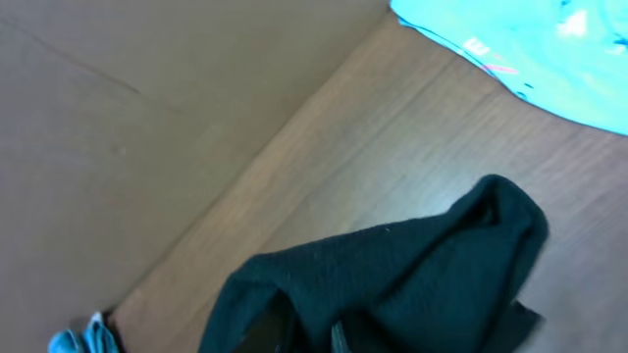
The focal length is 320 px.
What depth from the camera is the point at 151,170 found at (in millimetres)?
549

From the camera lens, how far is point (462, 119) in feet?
1.547

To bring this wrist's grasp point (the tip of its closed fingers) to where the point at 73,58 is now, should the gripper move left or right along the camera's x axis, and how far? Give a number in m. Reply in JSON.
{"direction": "left", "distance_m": 0.282}

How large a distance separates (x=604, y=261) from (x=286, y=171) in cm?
47.0

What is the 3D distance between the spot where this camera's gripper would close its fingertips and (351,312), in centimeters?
2.8

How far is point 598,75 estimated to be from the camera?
393mm

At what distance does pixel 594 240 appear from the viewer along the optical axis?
0.359m

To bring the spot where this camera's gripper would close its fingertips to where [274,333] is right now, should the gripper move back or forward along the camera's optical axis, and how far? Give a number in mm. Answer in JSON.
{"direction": "back", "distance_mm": 35}

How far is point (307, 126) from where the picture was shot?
61.9 centimetres

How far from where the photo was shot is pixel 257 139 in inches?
25.22

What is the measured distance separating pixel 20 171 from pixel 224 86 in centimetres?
30.2

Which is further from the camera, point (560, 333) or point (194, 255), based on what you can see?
point (194, 255)

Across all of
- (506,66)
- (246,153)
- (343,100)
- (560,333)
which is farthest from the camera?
(246,153)

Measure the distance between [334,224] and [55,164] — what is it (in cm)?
42.2

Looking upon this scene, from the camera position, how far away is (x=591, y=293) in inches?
13.71

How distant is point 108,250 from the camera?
0.622 meters

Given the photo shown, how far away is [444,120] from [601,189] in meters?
0.206

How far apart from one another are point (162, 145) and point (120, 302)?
0.476 meters

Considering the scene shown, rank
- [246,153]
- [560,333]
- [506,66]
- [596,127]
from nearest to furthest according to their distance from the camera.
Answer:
1. [560,333]
2. [596,127]
3. [506,66]
4. [246,153]

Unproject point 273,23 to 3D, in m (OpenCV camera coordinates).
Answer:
(-0.058, -0.234, 0.487)

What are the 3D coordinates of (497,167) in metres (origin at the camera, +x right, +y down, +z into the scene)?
(0.253, -0.011, 0.430)

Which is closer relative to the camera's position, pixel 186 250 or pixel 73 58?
pixel 73 58

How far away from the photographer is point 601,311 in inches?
13.40

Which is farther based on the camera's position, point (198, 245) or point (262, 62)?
point (198, 245)

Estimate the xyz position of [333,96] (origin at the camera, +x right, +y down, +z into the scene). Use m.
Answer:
(0.042, -0.150, 0.607)

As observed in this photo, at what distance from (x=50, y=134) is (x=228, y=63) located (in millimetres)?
259

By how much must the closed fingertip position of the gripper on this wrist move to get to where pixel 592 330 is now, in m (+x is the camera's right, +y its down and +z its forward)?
(0.303, 0.133, 0.245)
